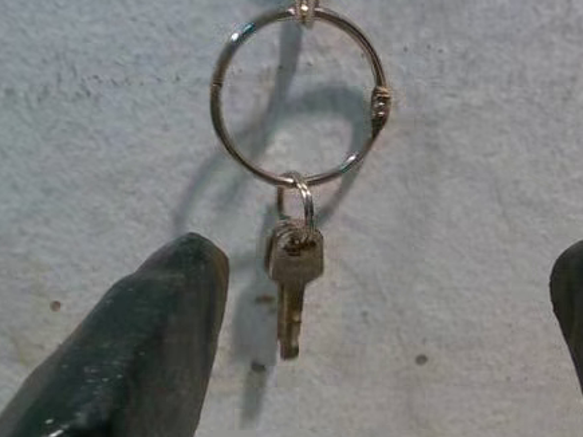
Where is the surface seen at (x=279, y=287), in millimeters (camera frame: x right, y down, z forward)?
(-3, 19, 153)

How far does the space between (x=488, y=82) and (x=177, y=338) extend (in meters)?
0.09

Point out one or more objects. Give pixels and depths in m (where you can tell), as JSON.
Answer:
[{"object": "large silver key ring", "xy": [299, 97]}, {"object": "keys", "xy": [290, 279], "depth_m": 0.137}]

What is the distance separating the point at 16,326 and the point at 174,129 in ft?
0.30

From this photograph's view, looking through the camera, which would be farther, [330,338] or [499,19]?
[330,338]

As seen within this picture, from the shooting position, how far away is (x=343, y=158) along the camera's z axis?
5.48 inches

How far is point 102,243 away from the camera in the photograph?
0.535ft

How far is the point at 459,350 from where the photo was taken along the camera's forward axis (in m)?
0.16

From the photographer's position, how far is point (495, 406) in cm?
16.9

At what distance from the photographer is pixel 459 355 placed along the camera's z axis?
0.532ft

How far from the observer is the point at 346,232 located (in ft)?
0.49

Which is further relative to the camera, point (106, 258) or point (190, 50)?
point (106, 258)

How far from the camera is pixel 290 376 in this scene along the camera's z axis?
7.01 inches

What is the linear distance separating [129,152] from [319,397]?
0.324 feet

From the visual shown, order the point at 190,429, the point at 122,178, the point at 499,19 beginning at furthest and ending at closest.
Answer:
the point at 122,178 > the point at 499,19 > the point at 190,429

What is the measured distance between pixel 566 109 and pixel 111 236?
0.413ft

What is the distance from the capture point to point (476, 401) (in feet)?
0.56

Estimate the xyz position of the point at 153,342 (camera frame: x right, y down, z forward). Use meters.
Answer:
(-0.017, 0.015, 0.069)
